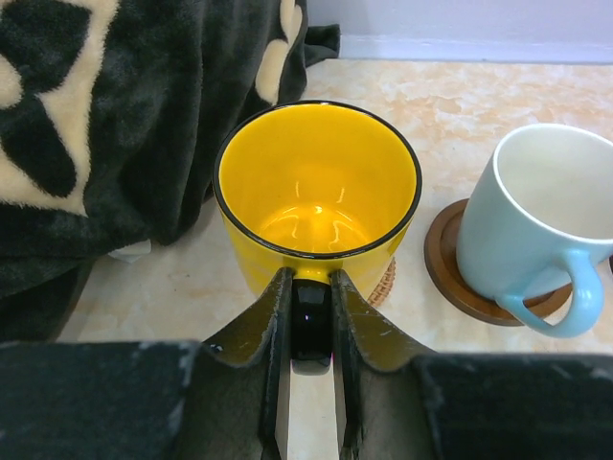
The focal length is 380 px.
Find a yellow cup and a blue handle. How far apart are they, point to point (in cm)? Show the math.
Yellow cup: at (318, 179), depth ≈ 20.5 cm
Blue handle: at (588, 292), depth ≈ 16.8 cm
Difference in the image plane ≈ 13.5 cm
Depth difference = 20.5 − 16.8 = 3.7 cm
Total distance = √(difference in the image plane² + depth difference²) = √(13.5² + 3.7²) = 14.0 cm
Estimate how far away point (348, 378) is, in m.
0.080
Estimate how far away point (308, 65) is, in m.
0.436
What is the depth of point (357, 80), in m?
0.424
